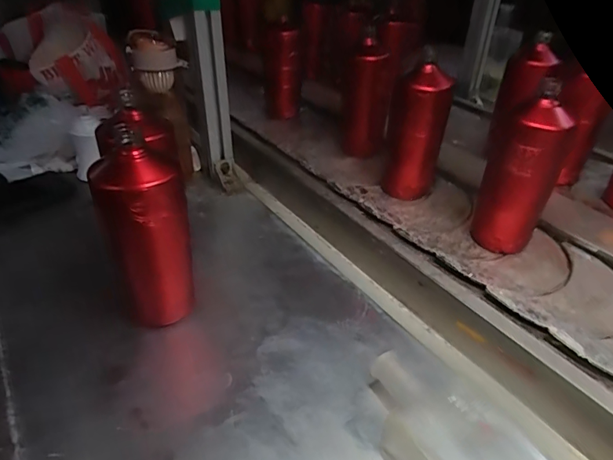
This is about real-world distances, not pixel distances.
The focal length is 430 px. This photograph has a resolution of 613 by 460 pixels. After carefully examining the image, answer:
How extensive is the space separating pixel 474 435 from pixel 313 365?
16.5 cm

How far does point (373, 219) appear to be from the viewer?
63.3 cm

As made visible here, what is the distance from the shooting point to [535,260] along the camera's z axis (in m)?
0.56

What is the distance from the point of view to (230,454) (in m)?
0.37

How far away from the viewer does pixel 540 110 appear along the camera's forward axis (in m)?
0.49

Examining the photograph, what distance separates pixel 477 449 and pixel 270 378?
195 millimetres

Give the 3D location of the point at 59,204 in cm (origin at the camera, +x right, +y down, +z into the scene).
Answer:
(-37.3, -3.9, 65.1)

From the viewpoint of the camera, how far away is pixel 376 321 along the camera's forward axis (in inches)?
19.72

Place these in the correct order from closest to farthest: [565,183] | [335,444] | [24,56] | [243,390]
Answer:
1. [335,444]
2. [243,390]
3. [565,183]
4. [24,56]

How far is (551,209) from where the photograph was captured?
25.89 inches

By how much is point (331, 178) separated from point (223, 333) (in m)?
0.36

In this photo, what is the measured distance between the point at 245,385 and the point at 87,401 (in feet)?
0.48

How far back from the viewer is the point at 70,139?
2.345ft

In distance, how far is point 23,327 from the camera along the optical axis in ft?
1.55

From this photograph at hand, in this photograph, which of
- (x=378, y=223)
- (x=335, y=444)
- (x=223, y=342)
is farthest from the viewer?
(x=378, y=223)

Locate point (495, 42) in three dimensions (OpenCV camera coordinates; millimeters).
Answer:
(463, -462, 1060)

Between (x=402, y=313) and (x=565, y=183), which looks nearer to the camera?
(x=402, y=313)

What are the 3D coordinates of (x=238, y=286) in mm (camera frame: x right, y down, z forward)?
(-86, 71, 543)

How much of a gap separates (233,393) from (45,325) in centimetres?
22.2

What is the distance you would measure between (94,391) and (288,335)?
200 millimetres

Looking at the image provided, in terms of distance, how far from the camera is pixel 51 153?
2.477ft

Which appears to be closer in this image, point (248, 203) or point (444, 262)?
point (444, 262)

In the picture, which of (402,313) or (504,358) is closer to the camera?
(504,358)
